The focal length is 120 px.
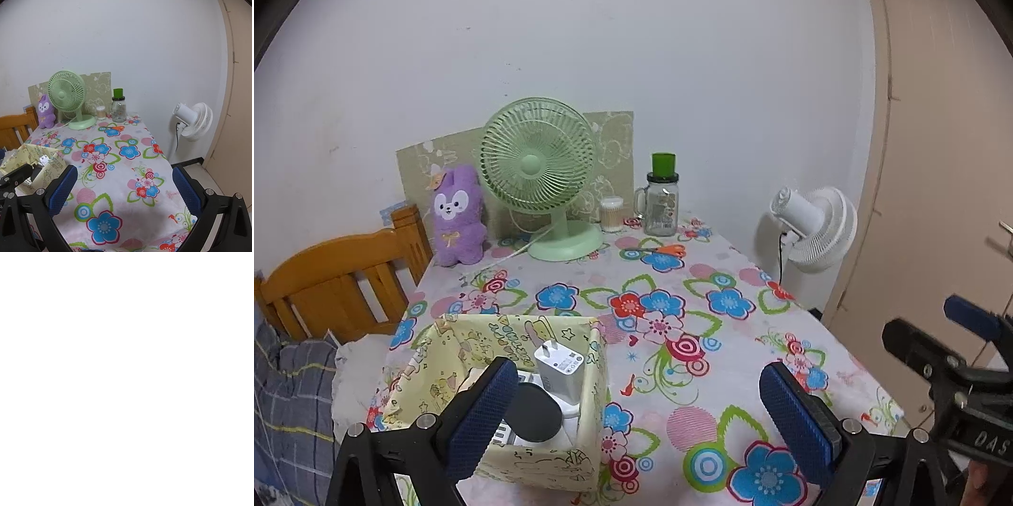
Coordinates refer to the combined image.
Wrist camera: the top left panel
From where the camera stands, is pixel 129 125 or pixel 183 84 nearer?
pixel 129 125

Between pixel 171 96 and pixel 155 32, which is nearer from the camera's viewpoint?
pixel 155 32

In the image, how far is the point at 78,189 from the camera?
293 mm

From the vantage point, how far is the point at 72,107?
1.775 ft

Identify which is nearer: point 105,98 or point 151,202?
point 151,202

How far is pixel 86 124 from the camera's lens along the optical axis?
64.1cm

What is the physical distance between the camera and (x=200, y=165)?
1.245 m

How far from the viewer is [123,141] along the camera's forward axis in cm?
51.2

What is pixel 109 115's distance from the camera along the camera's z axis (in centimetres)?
77.9

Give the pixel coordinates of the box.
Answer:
(34, 154)

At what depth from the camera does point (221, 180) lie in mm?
872

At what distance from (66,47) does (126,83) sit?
17.82 inches

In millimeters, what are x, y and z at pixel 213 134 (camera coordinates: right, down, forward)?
(954, 83, 1049)

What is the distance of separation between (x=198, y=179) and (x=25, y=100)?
1.798m

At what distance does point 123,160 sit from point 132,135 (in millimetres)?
166

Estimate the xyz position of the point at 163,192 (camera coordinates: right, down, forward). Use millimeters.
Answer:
(105, 184, 282)

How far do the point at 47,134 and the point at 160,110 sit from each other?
76.4 centimetres

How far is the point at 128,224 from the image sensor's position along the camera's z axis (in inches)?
8.09
